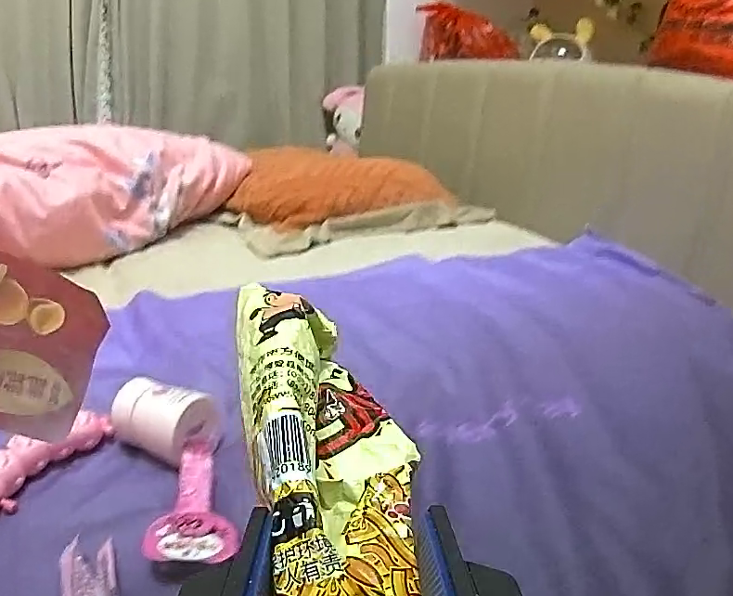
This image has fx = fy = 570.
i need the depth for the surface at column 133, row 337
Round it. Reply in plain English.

The camera is 55 cm from the surface at column 133, row 337.

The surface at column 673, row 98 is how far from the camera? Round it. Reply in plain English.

About 77 cm.

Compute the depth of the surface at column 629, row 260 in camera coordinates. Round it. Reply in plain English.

It's 84 cm away.

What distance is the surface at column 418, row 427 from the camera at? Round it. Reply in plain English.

Somewhere near 41 cm.

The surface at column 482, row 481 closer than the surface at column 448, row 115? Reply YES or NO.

YES

